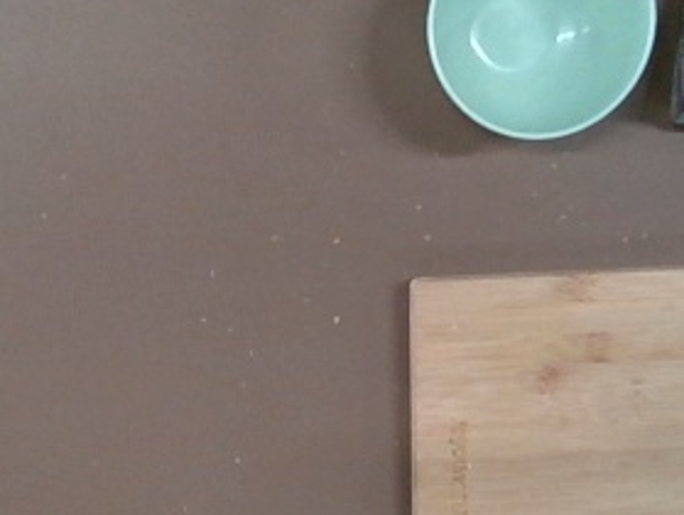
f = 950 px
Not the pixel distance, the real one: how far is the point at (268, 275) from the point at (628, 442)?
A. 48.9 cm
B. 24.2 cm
B
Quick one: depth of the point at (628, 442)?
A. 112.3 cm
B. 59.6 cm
B
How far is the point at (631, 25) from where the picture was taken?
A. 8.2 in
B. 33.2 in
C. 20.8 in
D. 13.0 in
C
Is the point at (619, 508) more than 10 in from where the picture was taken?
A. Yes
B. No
A
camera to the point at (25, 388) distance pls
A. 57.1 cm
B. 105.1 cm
A
